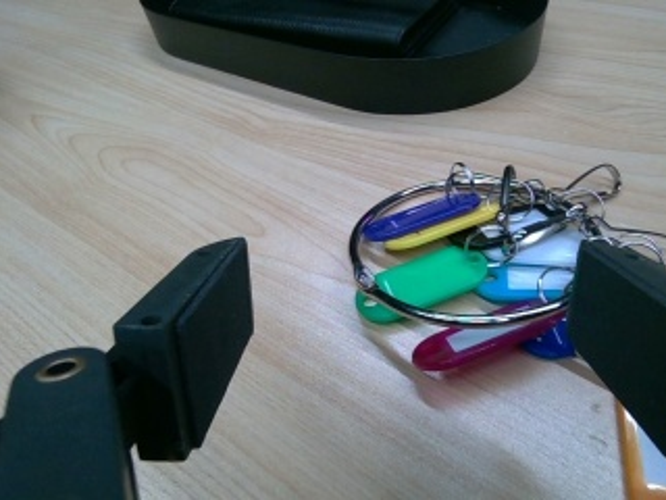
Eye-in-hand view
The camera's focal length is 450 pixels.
**Question:** From where the camera sits, does the spot at pixel x=602, y=253 lie nearer than the black oval tray seen at x=348, y=88? Write 1 for yes and 0 for no.
**Answer:** 1

**Question:** Tell me how far into the scene the spot at pixel x=21, y=130 sits, measured from the camera. Give it in cm. Number only.
**Answer:** 28.2

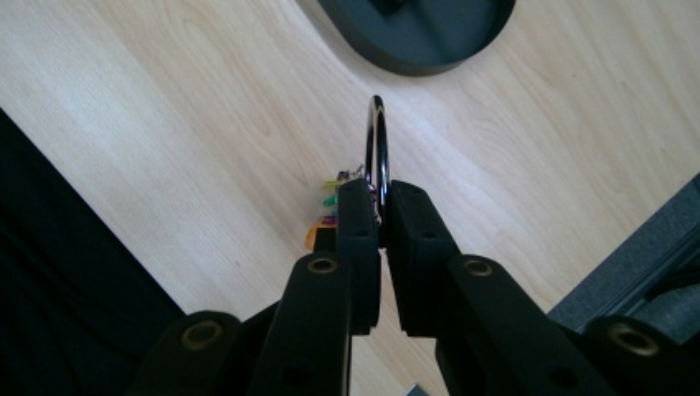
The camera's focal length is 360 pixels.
**Question:** From where the camera sits, does the spot at pixel x=213, y=180 lie nearer than the spot at pixel x=428, y=218? Write 1 for yes and 0 for no.
**Answer:** 0

**Question:** Tell me how far into the scene the spot at pixel x=699, y=149 sits, measured from the camera. Give it in cm. Number only.
**Answer:** 35.3

